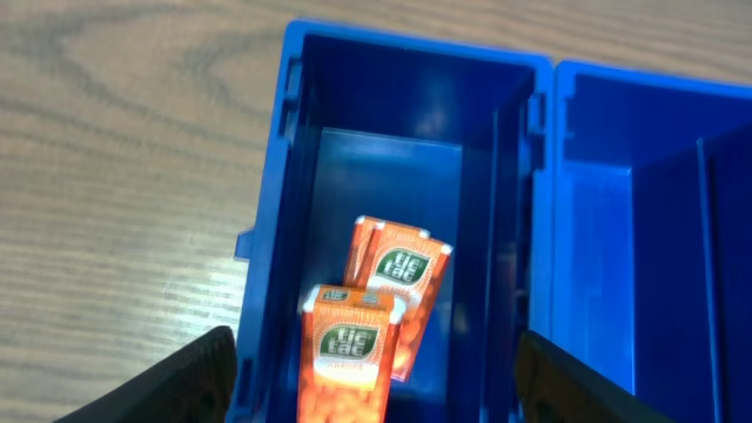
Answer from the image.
To grab the blue box located at <463, 160>, do I steer left or right?
A. left B. right
Answer: B.
what's the forward distance to the orange box located at <350, 316> from the fingertips along the tool axis
A. 2.6 inches B. 1.6 inches
Answer: B.
